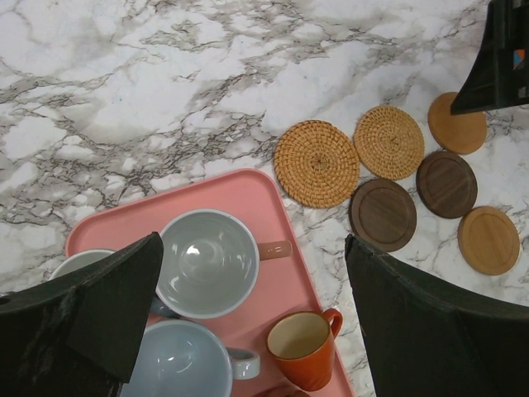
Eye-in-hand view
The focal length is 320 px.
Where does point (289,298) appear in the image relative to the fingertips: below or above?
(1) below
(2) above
(1)
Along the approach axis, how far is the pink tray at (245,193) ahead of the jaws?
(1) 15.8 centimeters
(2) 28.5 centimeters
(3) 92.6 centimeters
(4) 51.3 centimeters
(1)
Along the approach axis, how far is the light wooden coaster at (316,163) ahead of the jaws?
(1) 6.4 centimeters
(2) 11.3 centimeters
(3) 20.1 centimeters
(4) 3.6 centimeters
(3)
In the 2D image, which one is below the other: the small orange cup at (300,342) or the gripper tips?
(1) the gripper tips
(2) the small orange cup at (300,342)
(2)
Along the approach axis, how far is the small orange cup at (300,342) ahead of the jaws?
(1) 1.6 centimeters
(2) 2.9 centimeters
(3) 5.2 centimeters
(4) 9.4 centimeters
(1)
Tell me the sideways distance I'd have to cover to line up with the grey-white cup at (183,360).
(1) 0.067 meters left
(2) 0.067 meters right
(1)
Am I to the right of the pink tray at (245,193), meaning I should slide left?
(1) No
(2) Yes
(2)
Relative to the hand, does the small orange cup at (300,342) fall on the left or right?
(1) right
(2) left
(1)
